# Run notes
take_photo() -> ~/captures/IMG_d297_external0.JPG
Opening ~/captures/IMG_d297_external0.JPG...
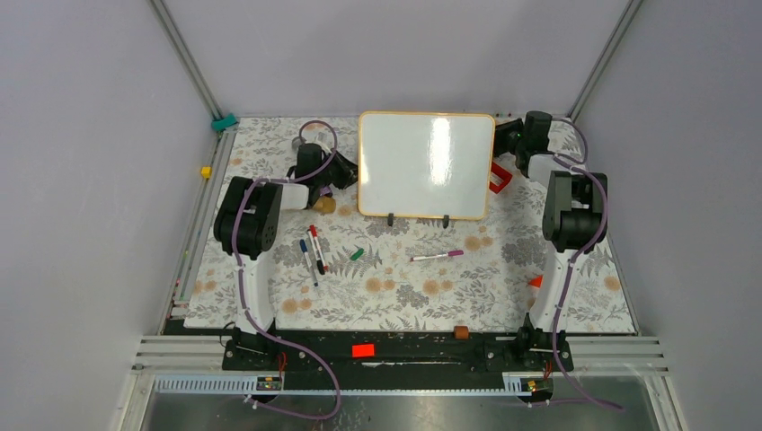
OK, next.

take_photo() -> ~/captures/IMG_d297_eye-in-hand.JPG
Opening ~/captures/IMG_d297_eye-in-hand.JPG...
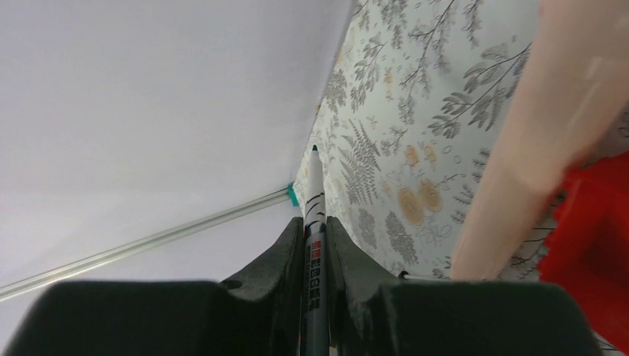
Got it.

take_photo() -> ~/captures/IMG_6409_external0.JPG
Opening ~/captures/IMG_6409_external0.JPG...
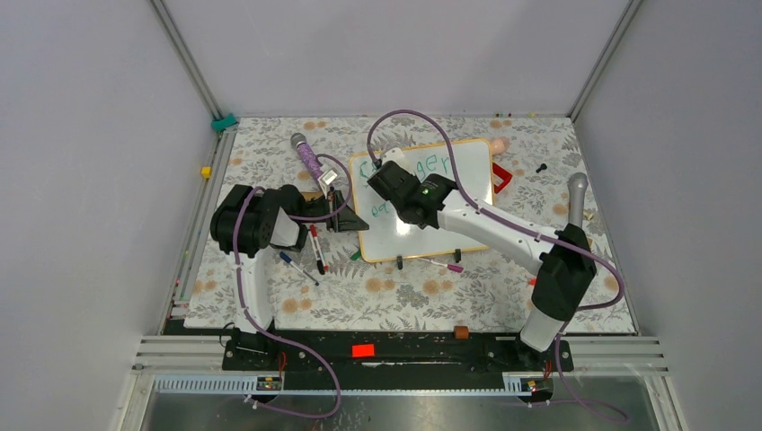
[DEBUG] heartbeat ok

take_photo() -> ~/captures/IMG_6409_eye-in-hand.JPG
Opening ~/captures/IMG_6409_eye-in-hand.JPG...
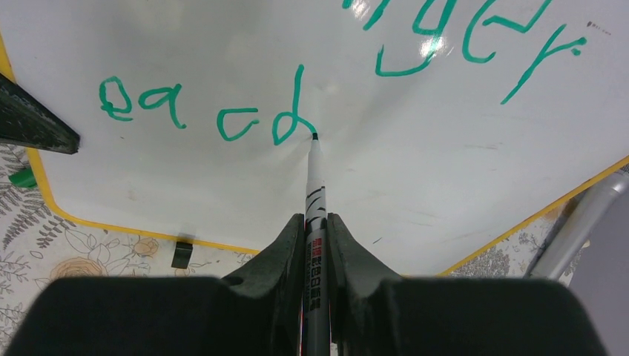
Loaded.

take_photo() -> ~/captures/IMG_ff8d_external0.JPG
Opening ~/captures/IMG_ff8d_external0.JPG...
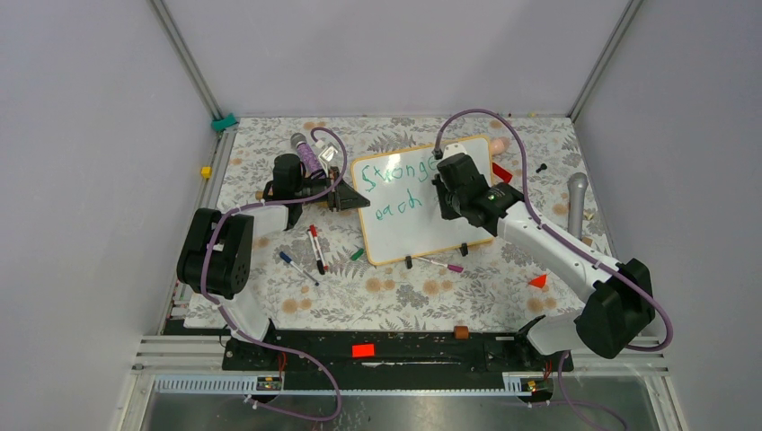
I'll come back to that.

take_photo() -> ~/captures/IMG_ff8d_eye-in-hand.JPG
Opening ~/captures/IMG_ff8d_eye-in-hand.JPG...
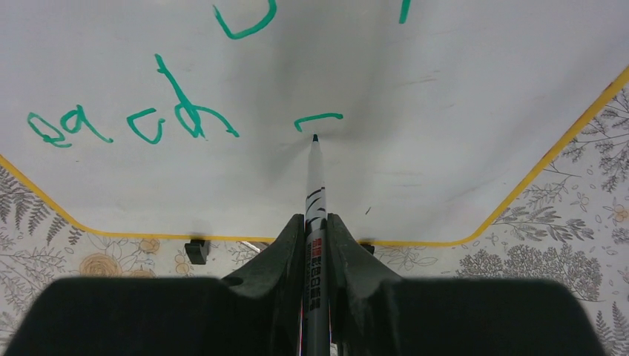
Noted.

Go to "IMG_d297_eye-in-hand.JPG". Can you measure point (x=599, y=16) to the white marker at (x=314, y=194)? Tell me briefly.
Just about 11.4 cm.
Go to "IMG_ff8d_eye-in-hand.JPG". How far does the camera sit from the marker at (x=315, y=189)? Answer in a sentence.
The camera is 15.5 cm from the marker at (x=315, y=189).
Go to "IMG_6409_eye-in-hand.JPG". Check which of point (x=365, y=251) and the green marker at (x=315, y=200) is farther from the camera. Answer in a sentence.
The green marker at (x=315, y=200) sits farther back.
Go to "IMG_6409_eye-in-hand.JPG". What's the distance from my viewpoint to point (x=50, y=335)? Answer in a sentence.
The depth is 3.1 cm.
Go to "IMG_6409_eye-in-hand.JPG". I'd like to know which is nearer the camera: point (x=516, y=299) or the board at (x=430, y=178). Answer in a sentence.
It's point (x=516, y=299).
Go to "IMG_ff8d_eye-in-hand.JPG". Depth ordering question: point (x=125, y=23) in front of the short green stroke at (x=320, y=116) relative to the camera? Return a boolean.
true
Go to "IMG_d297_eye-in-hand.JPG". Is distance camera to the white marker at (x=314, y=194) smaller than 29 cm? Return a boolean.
true
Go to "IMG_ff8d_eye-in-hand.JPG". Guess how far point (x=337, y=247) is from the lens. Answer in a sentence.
It's about 10.2 cm away.
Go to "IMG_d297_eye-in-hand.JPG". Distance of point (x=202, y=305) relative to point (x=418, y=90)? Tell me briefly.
Looks like 24.1 cm.
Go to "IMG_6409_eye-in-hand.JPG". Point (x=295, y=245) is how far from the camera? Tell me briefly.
Estimated at 10.4 cm.
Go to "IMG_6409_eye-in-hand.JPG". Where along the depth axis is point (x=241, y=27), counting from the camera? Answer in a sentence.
Its depth is about 13.2 cm.
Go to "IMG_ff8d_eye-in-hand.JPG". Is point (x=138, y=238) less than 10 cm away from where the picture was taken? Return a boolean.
false
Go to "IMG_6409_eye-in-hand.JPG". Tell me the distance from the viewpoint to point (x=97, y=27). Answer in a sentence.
Its depth is about 13.3 cm.
